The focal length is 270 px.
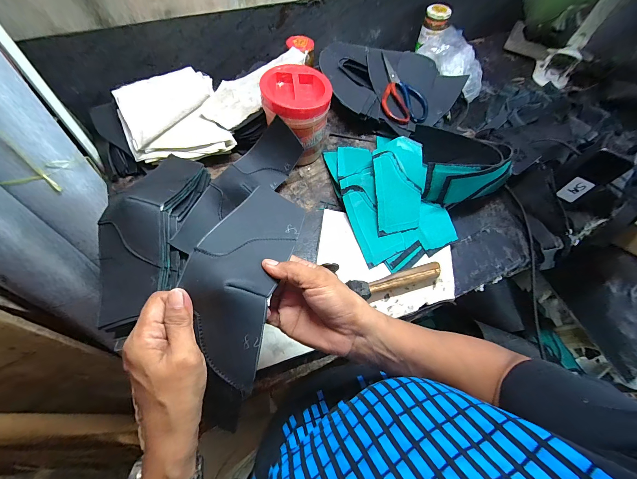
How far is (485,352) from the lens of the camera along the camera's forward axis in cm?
30.1

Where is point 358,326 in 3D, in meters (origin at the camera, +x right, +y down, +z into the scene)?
(0.036, 0.078, 0.243)

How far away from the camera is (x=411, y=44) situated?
0.741m

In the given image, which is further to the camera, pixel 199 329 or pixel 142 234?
pixel 142 234

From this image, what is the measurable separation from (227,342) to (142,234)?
0.760 ft

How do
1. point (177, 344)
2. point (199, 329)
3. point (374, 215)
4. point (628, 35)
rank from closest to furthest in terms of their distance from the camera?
point (177, 344), point (199, 329), point (374, 215), point (628, 35)

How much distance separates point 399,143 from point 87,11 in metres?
0.603

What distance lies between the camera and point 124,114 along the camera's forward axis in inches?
19.77

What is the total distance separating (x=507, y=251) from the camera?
0.481m

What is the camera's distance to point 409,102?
588 mm

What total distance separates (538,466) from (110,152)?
710 millimetres

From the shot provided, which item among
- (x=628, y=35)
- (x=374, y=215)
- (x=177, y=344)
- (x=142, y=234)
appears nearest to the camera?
(x=177, y=344)

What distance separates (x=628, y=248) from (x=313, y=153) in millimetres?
825

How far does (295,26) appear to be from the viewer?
0.618m

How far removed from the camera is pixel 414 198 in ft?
1.543

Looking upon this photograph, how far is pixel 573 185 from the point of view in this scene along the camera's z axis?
18.95 inches

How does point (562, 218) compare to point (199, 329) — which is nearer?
point (199, 329)

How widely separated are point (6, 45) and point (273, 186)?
436 millimetres

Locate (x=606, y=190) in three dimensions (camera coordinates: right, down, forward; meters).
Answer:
(0.527, -0.090, 0.493)

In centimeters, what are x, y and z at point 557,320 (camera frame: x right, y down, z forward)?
(102.5, 34.8, 115.7)

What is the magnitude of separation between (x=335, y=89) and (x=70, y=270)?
2.016 feet

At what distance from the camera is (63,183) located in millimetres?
434

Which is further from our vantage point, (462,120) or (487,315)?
(487,315)
